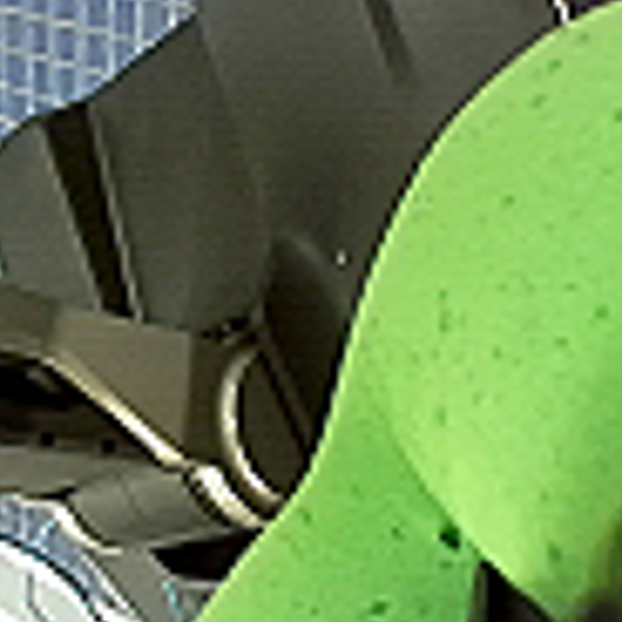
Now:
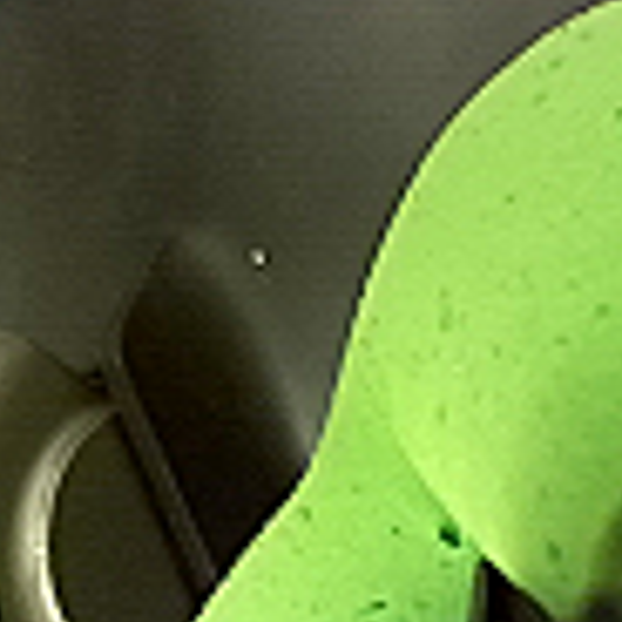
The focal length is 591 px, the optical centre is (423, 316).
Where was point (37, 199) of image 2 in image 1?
[185, 206]
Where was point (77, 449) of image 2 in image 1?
[243, 374]
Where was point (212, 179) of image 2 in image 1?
[309, 207]
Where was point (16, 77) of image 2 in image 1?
[167, 119]
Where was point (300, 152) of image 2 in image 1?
[365, 195]
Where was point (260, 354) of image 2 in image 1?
[340, 320]
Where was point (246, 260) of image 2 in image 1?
[332, 260]
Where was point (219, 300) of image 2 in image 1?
[315, 286]
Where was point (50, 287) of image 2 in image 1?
[196, 266]
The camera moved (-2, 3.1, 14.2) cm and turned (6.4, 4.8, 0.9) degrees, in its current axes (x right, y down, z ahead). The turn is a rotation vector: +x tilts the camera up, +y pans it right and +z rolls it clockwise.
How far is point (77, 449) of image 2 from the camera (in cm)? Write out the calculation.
Match in image 1: (243, 374)
Lens distortion: small
Without the rotation = (243, 374) rotated by (-6.4, -4.8, -0.9) degrees = (185, 448)
Disparity in x = 185 − 77 = 108 px
Pixels from centre = 185 − 423 = -238 px
Depth = (focal length × move right − pixels from centre × move ahead) / disparity = (591 × (-2) − (-238) × 14.2) / 108 = (-1182 − (-3379.6)) / 108 = 2197.6 / 108 = 20.3 cm
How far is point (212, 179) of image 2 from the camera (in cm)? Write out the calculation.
Match in image 1: (309, 207)
Lens distortion: small
Without the rotation = (309, 207) rotated by (-6.4, -4.8, -0.9) degrees = (257, 275)
Disparity in y = 275 − 179 = 96 px
Pixels from centre = 275 − 316 = -41 px
Depth = (focal length × move down − pixels from centre × move ahead) / disparity = (591 × 3.1 − (-41) × 14.2) / 96 = (1832.1 − (-582.2)) / 96 = 2414.3 / 96 = 25.1 cm
